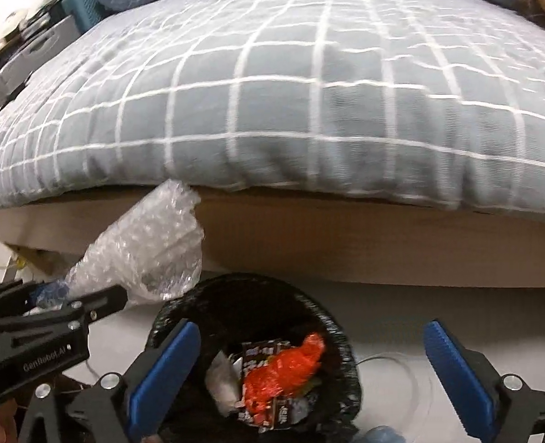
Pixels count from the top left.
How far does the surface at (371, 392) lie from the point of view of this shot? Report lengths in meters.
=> About 0.46m.
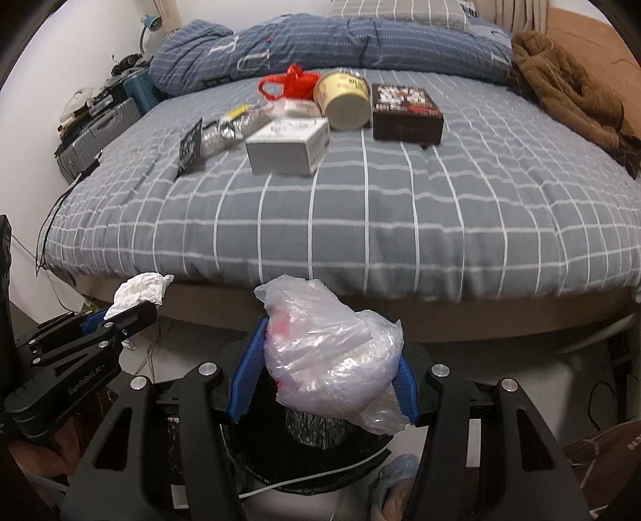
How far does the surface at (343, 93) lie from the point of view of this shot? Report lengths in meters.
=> About 0.26m.
